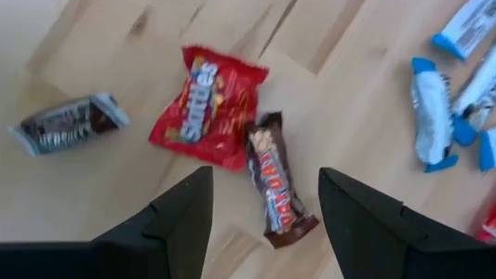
- Would a 10 cm advance of the TCP along its approach vector fall short of the dark brown bar at (275, 180)? Write 1 for yes and 0 for no.
- 0
- If the end effector wanted to touch the red packet at (203, 105), how should it shift along each of its own axes (centimetres)?
- 3.5 cm left / 0.0 cm up / 9.7 cm forward.
- Right or left: which way to slide the gripper toward the dark brown bar at (275, 180)?
- Right.
- Which way in the onboard image, up or down, gets the tool pointing at the dark brown bar at (275, 180)?
- Down.
